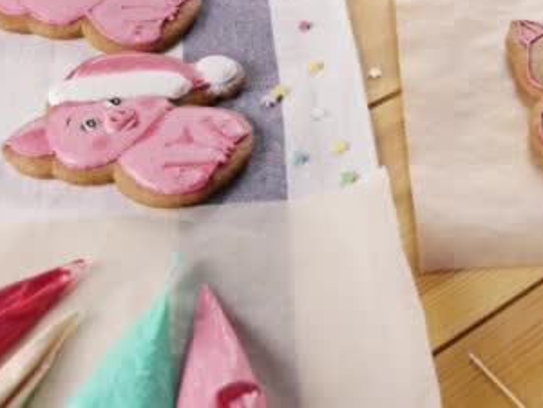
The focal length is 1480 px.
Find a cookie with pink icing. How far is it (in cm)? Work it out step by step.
Position in the image: (140, 127)
Endpoints: (6, 140), (250, 124)
Span in pixels = sqrt((250 - 6)^2 + (140 - 124)^2) = 245 px
Real span: about 11.2 cm
Distance = focal length * real span / span in pixels = 1480 * 11.2 / 245 = 67.7 cm
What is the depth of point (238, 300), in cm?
63.0
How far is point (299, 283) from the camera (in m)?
0.636
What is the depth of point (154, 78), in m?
0.701
